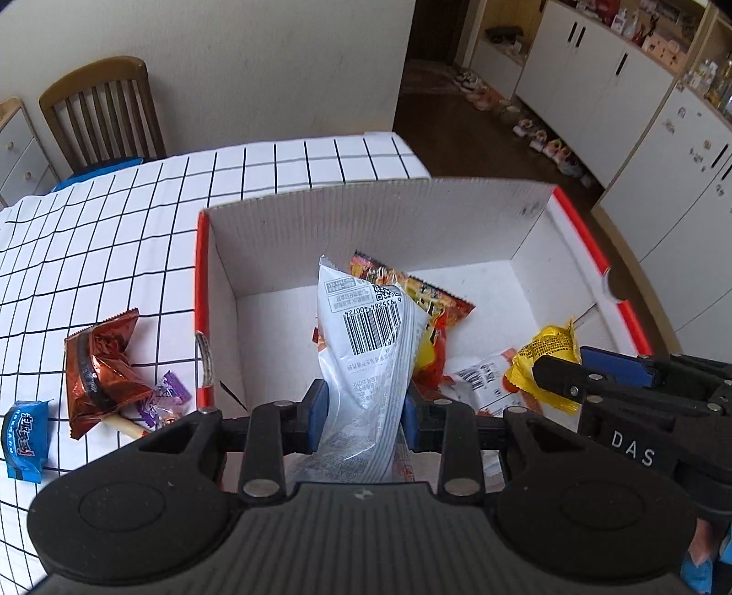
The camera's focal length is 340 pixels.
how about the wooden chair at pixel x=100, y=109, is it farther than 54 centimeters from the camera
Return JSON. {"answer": true}
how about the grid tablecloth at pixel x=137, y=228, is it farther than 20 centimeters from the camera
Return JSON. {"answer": true}
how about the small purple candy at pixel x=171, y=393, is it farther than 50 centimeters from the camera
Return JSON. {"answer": false}
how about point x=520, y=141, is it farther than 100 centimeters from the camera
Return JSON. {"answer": true}
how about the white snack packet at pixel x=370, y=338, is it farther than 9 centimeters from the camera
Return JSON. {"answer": true}
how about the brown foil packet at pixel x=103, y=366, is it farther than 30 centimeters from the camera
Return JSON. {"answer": false}
